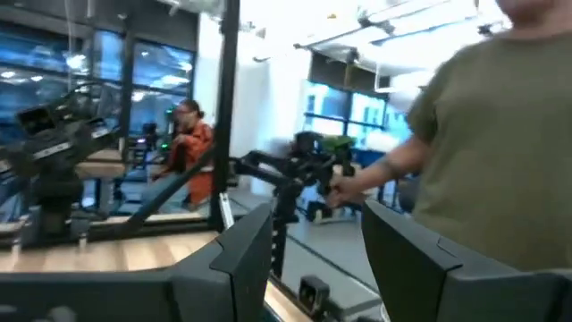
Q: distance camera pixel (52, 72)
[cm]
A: 362.5
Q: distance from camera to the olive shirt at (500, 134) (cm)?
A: 48.4
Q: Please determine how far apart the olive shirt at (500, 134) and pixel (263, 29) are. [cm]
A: 472.5
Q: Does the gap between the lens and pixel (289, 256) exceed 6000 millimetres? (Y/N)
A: N
